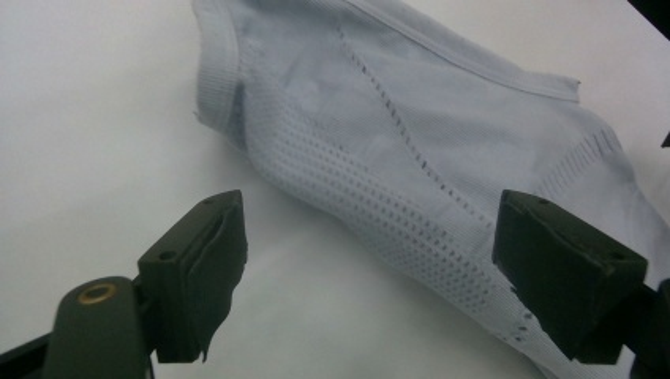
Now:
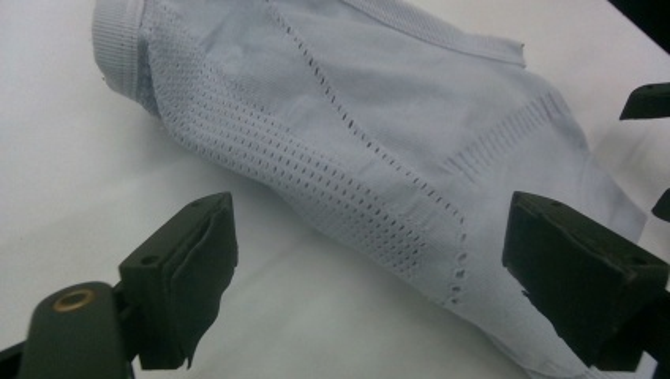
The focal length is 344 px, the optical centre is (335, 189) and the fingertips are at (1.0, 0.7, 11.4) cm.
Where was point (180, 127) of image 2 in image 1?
[268, 163]
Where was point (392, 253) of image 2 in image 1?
[461, 291]
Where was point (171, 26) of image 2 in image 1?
[257, 64]
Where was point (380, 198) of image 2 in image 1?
[455, 240]
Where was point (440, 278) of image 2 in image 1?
[507, 317]
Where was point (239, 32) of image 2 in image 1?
[314, 68]
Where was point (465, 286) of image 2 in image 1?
[532, 327]
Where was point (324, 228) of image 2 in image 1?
[397, 264]
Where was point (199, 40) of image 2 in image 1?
[279, 75]
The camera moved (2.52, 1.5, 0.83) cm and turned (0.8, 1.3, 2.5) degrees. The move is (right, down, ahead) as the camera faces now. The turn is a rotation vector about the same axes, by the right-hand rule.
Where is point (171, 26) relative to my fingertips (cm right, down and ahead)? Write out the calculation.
In image 1: (257, 64)
Lens distortion: small
With the camera's turn undone = (257, 64) rotated by (-0.8, -1.3, -2.5) degrees = (244, 72)
Shift in x = 244 - 171 = 73 px
Pixels from centre = 244 - 335 = -91 px
Depth = (focal length * move right - pixels from centre * move ahead) / shift = (344 * 2.52 - (-91) * 0.83) / 73 = (866.88 - (-75.53)) / 73 = 942.41 / 73 = 12.9 cm
Right of the camera = (x - centre x) * depth / focal length = (171 - 335) * 12.9 / 344 = -6.1 cm
Down from the camera = (y - centre y) * depth / focal length = (26 - 189) * 12.9 / 344 = -6.1 cm
From the fingertips = (right, down, depth) - fingertips = (-6.1, -6.1, 12.9) - (1.0, 0.7, 11.4) = (-7.1, -6.8, 1.5) cm
If I closed now, would that point be between the fingertips? no
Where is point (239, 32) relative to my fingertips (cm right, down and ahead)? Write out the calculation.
In image 1: (314, 68)
Lens distortion: small
With the camera's turn undone = (314, 68) rotated by (-0.8, -1.3, -2.5) degrees = (301, 74)
Shift in x = 301 - 239 = 62 px
Pixels from centre = 301 - 335 = -34 px
Depth = (focal length * move right - pixels from centre * move ahead) / shift = (344 * 2.52 - (-34) * 0.83) / 62 = (866.88 - (-28.22)) / 62 = 895.1 / 62 = 14.4 cm
Right of the camera = (x - centre x) * depth / focal length = (239 - 335) * 14.4 / 344 = -4.0 cm
Down from the camera = (y - centre y) * depth / focal length = (32 - 189) * 14.4 / 344 = -6.6 cm
From the fingertips = (right, down, depth) - fingertips = (-4.0, -6.6, 14.4) - (1.0, 0.7, 11.4) = (-5.0, -7.3, 3.0) cm
If I closed now, would that point be between the fingertips? no
